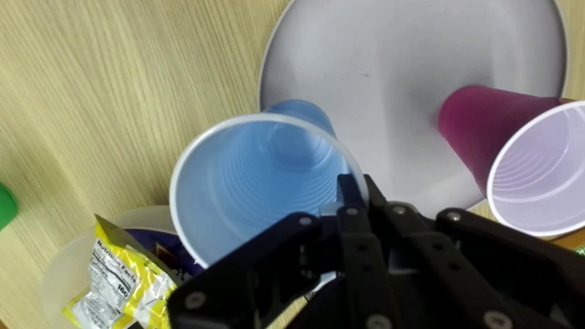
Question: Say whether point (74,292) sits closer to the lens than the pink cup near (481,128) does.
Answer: No

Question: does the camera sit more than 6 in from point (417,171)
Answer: Yes

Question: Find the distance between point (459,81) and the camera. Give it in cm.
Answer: Close to 29.7 cm.

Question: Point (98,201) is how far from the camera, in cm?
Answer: Roughly 35.6 cm.

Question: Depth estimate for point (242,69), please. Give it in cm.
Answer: I'd say 29.9 cm.

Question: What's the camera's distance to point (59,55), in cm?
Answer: It's 29.4 cm away.

